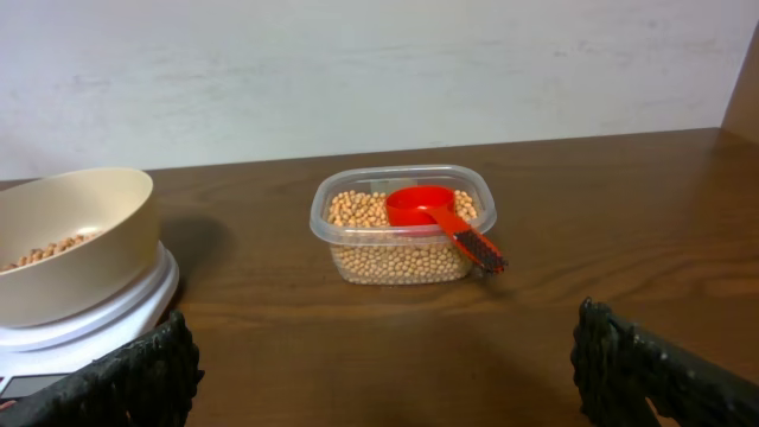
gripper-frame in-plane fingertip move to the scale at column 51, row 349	left: 0.243 metres and down: 0.141 metres
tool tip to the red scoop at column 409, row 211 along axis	0.222 metres
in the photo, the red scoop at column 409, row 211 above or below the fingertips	above
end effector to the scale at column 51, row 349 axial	0.143 metres
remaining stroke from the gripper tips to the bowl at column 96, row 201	0.271 metres
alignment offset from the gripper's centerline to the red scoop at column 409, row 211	right: 0.027 metres and down: 0.063 metres
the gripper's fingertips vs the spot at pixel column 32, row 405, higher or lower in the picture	higher
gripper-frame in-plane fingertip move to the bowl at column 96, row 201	left: 0.276 metres and down: 0.075 metres
